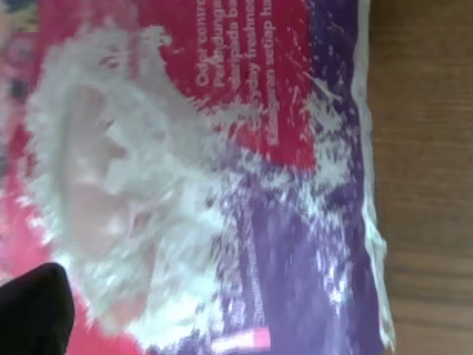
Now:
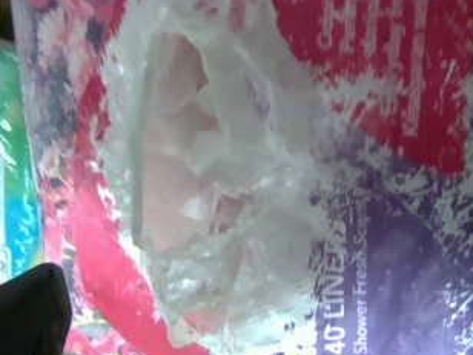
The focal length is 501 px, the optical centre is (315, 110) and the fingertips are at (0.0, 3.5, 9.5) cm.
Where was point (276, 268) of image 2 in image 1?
[185, 261]
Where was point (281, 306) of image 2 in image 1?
[192, 291]
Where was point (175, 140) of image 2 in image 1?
[93, 170]
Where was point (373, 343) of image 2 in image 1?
[268, 311]
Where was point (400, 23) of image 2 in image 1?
[255, 63]
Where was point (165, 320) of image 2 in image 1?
[96, 319]
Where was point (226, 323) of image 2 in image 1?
[148, 312]
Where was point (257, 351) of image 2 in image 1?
[176, 330]
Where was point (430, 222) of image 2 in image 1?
[297, 207]
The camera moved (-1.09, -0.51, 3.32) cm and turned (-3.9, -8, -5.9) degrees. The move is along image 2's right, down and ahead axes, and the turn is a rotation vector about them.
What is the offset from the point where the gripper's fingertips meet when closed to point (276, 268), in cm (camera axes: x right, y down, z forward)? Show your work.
Same point in image 1: (185, 261)
Lens distortion: small
With the camera's turn undone = (185, 261) rotated by (3.9, 8, 5.9) degrees = (247, 211)
Parallax in y = 211 − 268 = -57 px
Pixels from centre = 211 − 110 = 101 px
Depth = (focal length × move down − pixels from centre × move ahead) ÷ parallax = (501 × (-0.51) − 101 × 3.32) ÷ (-57) = (-255.51 − 335.32) ÷ (-57) = -590.83 ÷ (-57) = 10.4 cm
Right of the camera = (x − centre x) × depth ÷ focal length = (276 − 315) × 10.4 ÷ 501 = -0.8 cm
Down from the camera = (y − centre y) × depth ÷ focal length = (268 − 110) × 10.4 ÷ 501 = 3.3 cm
Offset = (right, down, depth) − fingertips = (-0.8, 3.3, 10.4) − (0.0, 3.5, 9.5) = (-0.8, -0.2, 0.9) cm
Is that point where the fingertips would close? maybe
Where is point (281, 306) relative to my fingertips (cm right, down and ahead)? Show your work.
Same point in image 1: (192, 291)
Lens distortion: small
With the camera's turn undone = (192, 291) rotated by (3.9, 8, 5.9) degrees = (251, 240)
Parallax in y = 240 − 306 = -66 px
Pixels from centre = 240 − 110 = 130 px
Depth = (focal length × move down − pixels from centre × move ahead) ÷ parallax = (501 × (-0.51) − 130 × 3.32) ÷ (-66) = (-255.51 − 431.6) ÷ (-66) = -687.11 ÷ (-66) = 10.4 cm
Right of the camera = (x − centre x) × depth ÷ focal length = (281 − 315) × 10.4 ÷ 501 = -0.7 cm
Down from the camera = (y − centre y) × depth ÷ focal length = (306 − 110) × 10.4 ÷ 501 = 4.1 cm
Offset = (right, down, depth) − fingertips = (-0.7, 4.1, 10.4) − (0.0, 3.5, 9.5) = (-0.7, 0.6, 0.9) cm
Is that point where the fingertips would close? maybe
